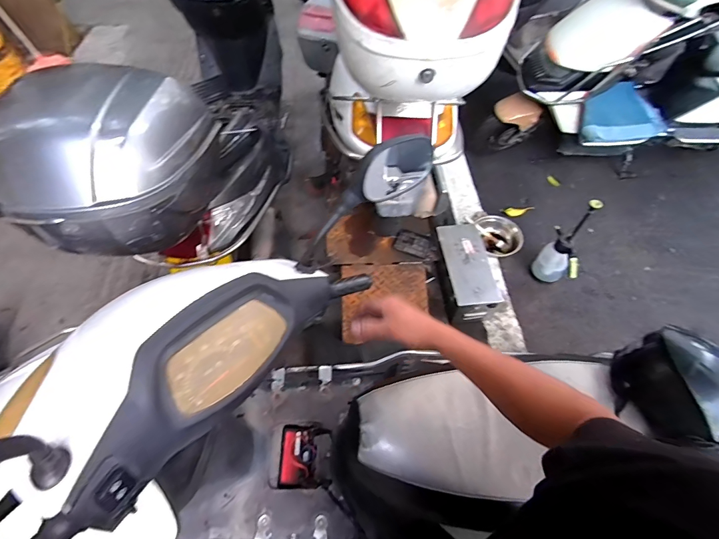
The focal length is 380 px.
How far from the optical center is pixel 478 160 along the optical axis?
2.147 metres

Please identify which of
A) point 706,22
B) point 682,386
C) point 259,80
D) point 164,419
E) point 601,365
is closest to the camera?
point 164,419

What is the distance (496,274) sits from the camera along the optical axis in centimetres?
177.8

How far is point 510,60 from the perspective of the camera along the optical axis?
2.197 meters

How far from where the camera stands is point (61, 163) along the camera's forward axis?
2.362 feet

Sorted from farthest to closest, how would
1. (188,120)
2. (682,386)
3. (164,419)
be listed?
1. (188,120)
2. (682,386)
3. (164,419)

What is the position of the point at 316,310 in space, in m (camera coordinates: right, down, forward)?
(-0.071, 0.067, 0.620)

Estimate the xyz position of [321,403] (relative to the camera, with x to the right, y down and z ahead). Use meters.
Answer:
(-0.114, 0.400, 1.124)

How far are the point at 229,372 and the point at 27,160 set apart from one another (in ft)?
1.898

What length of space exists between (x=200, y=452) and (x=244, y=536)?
446 mm

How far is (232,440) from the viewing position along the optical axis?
0.955m

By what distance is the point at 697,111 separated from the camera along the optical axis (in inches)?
74.34

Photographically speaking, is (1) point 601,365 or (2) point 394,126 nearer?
(1) point 601,365

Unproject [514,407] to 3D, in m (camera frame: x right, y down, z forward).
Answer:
(0.209, 0.185, 0.505)

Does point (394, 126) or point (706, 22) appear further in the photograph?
point (706, 22)

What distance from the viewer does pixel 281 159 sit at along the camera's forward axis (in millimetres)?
1546

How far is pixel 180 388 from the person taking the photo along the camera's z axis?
1.401ft

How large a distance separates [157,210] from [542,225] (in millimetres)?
1771

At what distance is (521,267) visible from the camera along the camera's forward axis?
5.997 feet

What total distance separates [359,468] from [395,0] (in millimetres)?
860

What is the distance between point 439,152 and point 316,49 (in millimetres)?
833

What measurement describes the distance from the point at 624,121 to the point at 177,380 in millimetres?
2284

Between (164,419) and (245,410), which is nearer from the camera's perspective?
(164,419)
